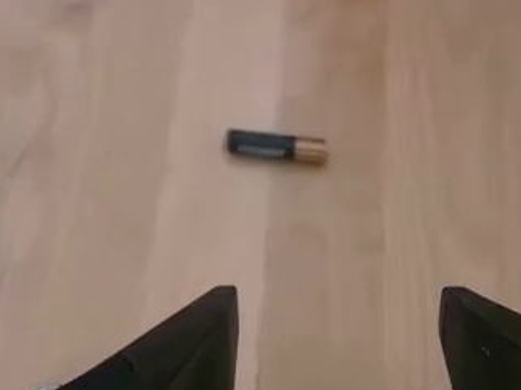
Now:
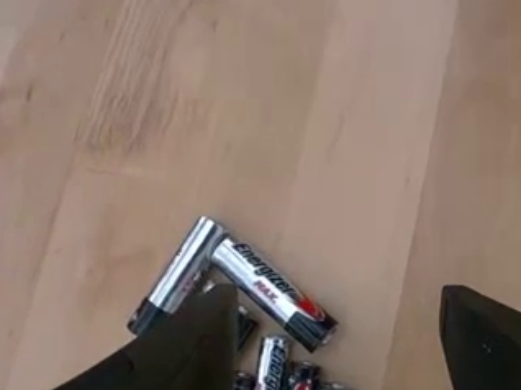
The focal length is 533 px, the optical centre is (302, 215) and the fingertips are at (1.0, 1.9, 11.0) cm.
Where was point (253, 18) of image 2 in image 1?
[82, 180]
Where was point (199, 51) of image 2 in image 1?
[28, 215]
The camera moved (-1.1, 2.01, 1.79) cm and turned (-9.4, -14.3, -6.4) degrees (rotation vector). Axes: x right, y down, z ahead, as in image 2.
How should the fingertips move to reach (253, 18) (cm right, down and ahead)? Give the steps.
Same point in image 1: (82, 180)
Lens distortion: small
Corrected for the turn = (82, 180) rotated by (9.4, 14.3, 6.4) degrees = (232, 79)
Parallax in y = 79 - 18 = 61 px
Pixels from centre = 79 - 215 = -136 px
Depth = (focal length × move down - pixels from centre × move ahead) / parallax = (533 × 2.01 - (-136) × 1.79) / 61 = (1071.33 - (-243.44)) / 61 = 1314.77 / 61 = 21.6 cm
Right of the camera = (x - centre x) × depth / focal length = (253 - 302) × 21.6 / 533 = -2.0 cm
Down from the camera = (y - centre y) × depth / focal length = (18 - 215) × 21.6 / 533 = -8.0 cm
From the fingertips = (right, down, depth) - fingertips = (-2.0, -8.0, 21.6) - (1.0, 1.9, 11.0) = (-3.0, -9.9, 10.6) cm
Between the fingers? no
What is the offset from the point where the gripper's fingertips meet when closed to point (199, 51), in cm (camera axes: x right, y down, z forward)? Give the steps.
Same point in image 1: (28, 215)
Lens distortion: small
Corrected for the turn = (28, 215) rotated by (9.4, 14.3, 6.4) degrees = (183, 109)
Parallax in y = 109 - 51 = 58 px
Pixels from centre = 109 - 215 = -106 px
Depth = (focal length × move down - pixels from centre × move ahead) / parallax = (533 × 2.01 - (-106) × 1.79) / 58 = (1071.33 - (-189.74)) / 58 = 1261.07 / 58 = 21.7 cm
Right of the camera = (x - centre x) × depth / focal length = (199 - 302) × 21.7 / 533 = -4.2 cm
Down from the camera = (y - centre y) × depth / focal length = (51 - 215) × 21.7 / 533 = -6.7 cm
From the fingertips = (right, down, depth) - fingertips = (-4.2, -6.7, 21.7) - (1.0, 1.9, 11.0) = (-5.2, -8.6, 10.7) cm
Between the fingers? no
